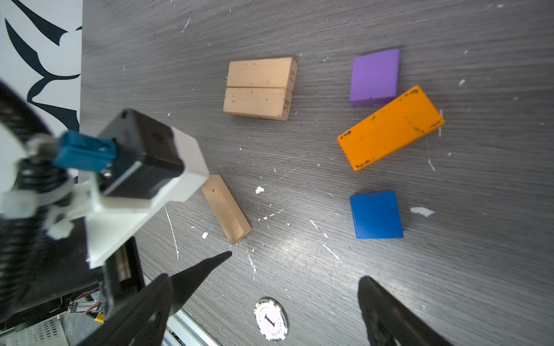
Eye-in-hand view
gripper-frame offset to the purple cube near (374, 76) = right: 0.079 metres; up: 0.084 metres; forward: 0.089 metres
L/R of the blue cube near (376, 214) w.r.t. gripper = right
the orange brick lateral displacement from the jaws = right: 0.088 metres
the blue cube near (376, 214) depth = 0.137 metres
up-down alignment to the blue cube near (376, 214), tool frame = up: 0.002 metres
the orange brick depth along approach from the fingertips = 0.070 metres
